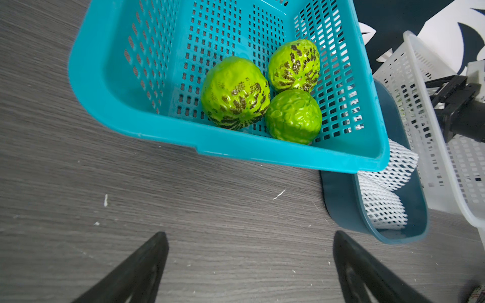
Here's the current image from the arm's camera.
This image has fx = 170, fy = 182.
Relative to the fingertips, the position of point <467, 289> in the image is lower.
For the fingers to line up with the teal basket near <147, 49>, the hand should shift 80 millimetres left.
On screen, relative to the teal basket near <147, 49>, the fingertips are lower.
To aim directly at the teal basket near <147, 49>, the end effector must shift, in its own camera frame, up.
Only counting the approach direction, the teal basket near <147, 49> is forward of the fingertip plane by 92 millimetres.
